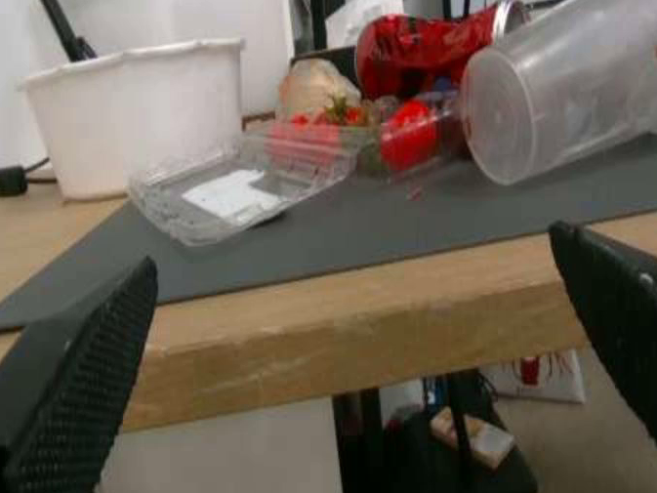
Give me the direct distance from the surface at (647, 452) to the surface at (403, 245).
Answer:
51.3 inches.
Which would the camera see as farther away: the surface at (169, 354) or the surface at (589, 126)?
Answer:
The surface at (589, 126).
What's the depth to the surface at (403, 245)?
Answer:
8.4 inches.
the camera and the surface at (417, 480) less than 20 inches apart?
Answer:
No.
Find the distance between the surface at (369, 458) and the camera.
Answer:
43.2 inches.
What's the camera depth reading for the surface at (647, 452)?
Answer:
47.6 inches.
